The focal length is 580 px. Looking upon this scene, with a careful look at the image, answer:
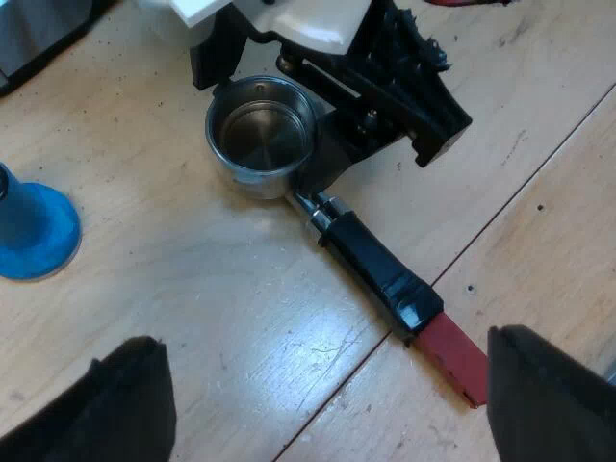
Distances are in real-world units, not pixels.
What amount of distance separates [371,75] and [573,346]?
8.11 inches

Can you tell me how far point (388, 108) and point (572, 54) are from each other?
23.3 cm

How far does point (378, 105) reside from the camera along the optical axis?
221 millimetres

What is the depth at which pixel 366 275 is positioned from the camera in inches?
11.74

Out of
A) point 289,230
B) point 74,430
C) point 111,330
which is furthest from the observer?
point 289,230

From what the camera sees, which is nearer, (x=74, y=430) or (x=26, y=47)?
(x=74, y=430)

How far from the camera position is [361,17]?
19.7 cm

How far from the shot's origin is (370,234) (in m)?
0.307

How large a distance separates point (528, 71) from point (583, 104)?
41 millimetres

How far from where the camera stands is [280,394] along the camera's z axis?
11.72 inches

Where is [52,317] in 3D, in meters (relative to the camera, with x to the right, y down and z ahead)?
(-0.131, 0.036, 0.293)

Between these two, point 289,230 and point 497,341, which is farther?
point 289,230

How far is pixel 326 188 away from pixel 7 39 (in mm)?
181

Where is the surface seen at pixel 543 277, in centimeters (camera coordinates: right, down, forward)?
(13.1, 1.8, 33.7)

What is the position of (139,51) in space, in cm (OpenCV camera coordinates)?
(-10.3, -11.4, 34.4)

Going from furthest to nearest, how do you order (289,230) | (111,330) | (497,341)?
(289,230) > (111,330) > (497,341)

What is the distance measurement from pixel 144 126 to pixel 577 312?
26.6 centimetres

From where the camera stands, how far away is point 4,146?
316mm

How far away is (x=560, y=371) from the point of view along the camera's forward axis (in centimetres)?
9.5

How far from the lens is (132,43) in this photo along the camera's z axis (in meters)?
0.345

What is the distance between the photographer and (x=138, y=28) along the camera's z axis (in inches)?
13.75

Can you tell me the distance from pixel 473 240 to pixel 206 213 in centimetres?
15.4

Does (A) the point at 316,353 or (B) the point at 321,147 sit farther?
(A) the point at 316,353
